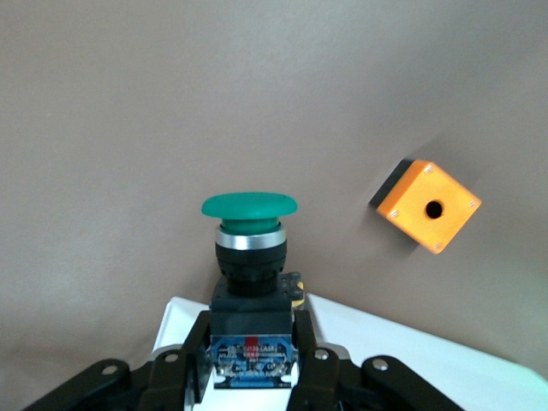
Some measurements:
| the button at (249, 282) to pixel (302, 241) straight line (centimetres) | 29 |
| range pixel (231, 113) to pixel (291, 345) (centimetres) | 30 |
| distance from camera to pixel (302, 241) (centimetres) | 42 |
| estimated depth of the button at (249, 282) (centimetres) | 14 |
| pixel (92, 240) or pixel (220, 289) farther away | pixel (92, 240) |
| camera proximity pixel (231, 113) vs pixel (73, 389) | pixel (73, 389) |
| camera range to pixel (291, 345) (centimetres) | 13 |
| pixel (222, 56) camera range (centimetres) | 37 |
